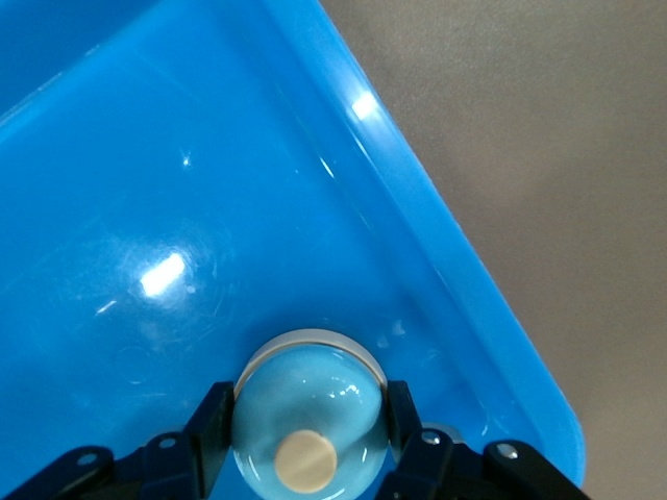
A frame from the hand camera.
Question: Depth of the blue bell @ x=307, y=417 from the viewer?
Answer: From the viewpoint of this photo, the blue bell @ x=307, y=417 is 5.2 in away.

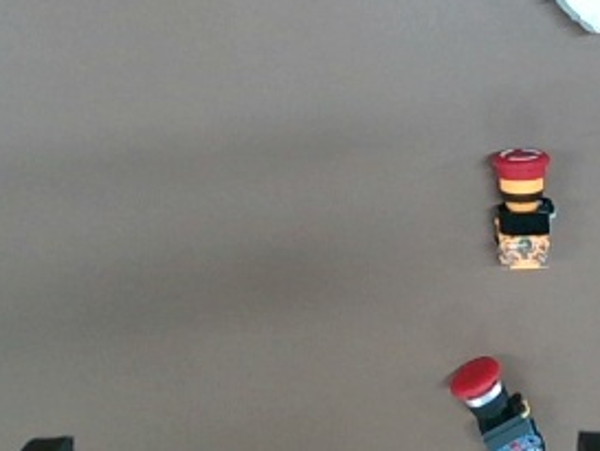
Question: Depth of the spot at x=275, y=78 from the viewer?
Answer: From the viewpoint of this photo, the spot at x=275, y=78 is 22.9 in away.

